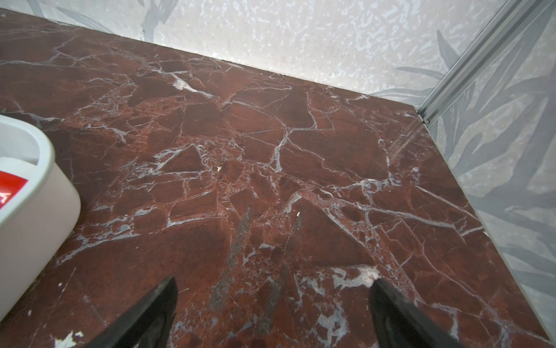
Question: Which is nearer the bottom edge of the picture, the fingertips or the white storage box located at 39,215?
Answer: The fingertips

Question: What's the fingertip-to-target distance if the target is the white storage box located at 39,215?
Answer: Around 15.7 centimeters

